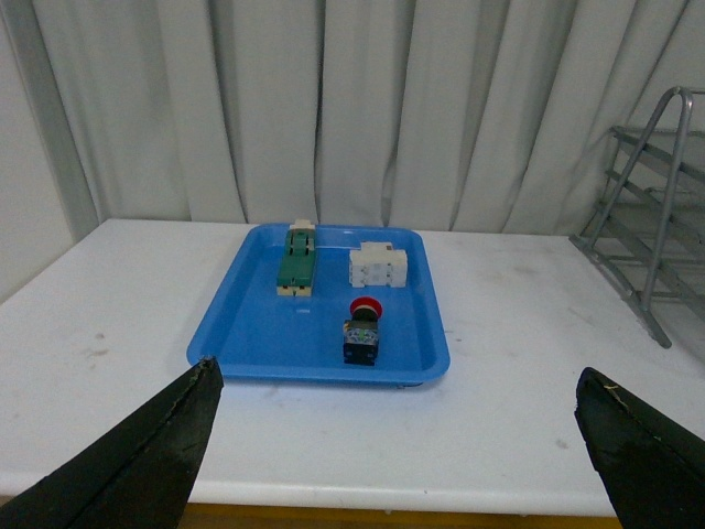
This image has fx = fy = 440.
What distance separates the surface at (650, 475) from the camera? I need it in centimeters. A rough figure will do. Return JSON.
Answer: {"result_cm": 8}
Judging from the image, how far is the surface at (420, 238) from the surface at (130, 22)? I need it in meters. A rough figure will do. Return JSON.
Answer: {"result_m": 0.49}
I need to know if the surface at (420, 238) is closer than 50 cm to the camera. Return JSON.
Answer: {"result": false}
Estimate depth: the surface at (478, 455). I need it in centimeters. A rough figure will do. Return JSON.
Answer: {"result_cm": 38}
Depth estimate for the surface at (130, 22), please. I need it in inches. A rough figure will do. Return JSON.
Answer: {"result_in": 23}
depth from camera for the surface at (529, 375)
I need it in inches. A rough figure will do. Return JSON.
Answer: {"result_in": 18}
